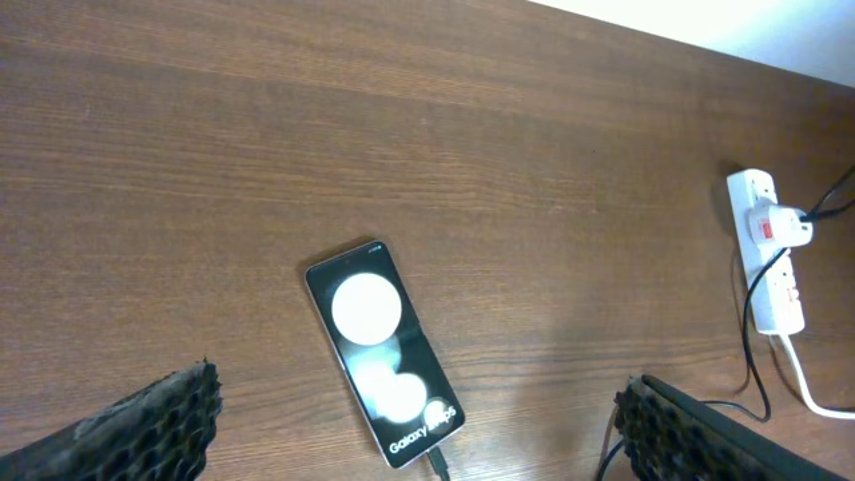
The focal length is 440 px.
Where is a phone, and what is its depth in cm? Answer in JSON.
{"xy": [388, 358], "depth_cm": 34.1}
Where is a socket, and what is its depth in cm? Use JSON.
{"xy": [776, 305], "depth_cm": 51.4}
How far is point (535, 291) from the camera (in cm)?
41.6
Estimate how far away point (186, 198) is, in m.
0.317
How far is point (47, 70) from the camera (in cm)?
30.0
